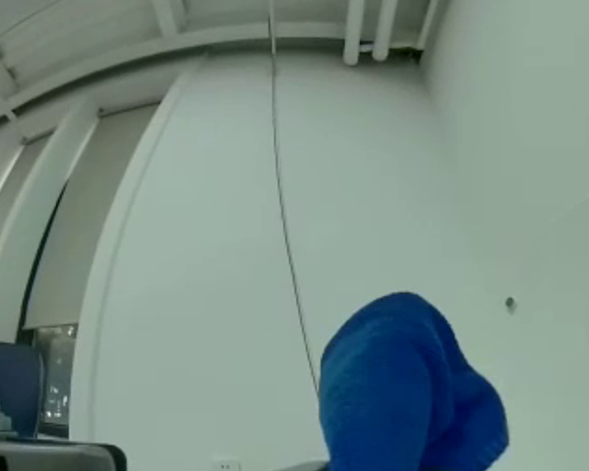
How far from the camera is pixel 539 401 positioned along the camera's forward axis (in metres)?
0.22

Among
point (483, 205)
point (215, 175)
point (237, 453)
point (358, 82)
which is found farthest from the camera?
point (358, 82)

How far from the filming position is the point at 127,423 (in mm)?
772

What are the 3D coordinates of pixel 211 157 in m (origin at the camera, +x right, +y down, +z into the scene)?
(-0.380, -0.362, 1.356)

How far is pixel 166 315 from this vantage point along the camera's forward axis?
3.154 feet

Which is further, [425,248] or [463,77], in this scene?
[463,77]

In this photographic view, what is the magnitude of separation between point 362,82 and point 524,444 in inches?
72.55

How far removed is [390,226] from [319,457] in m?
0.85

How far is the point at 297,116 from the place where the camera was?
4.808ft

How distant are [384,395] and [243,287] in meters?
0.93

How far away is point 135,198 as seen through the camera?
128.9cm

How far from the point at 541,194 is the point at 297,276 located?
2.646 ft

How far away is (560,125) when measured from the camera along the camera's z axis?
1.810 ft

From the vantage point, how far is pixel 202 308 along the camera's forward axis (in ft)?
3.14

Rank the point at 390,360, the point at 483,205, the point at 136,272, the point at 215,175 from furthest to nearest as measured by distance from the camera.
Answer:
the point at 215,175
the point at 136,272
the point at 483,205
the point at 390,360

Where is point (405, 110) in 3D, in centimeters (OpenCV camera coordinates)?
(55.5, -70.3, 146.2)

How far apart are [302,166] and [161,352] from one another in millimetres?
906

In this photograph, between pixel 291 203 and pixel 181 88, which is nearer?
pixel 291 203

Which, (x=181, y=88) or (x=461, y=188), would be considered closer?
(x=461, y=188)

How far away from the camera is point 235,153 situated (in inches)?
53.11

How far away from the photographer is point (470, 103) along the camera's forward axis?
1075 mm

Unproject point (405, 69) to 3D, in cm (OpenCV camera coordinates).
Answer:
(65.0, -112.9, 173.8)

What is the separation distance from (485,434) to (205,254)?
1.07m
